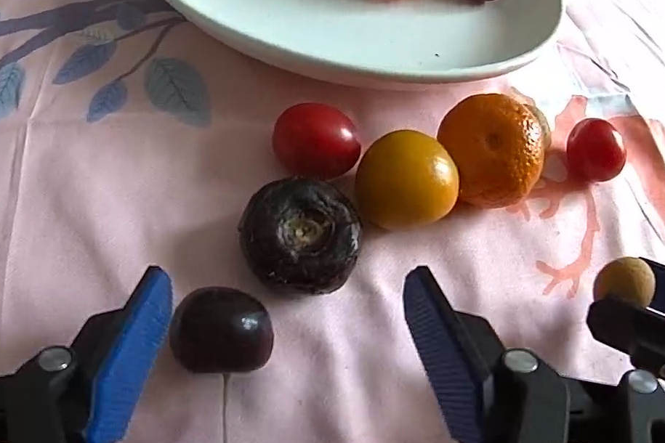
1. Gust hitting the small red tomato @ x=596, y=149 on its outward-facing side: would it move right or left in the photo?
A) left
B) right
A)
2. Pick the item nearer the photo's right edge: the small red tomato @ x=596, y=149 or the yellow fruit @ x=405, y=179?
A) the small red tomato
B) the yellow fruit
A)
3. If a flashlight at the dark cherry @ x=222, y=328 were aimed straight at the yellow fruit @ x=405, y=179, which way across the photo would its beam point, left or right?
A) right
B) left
A)
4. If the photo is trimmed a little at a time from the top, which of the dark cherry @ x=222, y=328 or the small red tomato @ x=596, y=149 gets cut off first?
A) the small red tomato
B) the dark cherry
A)
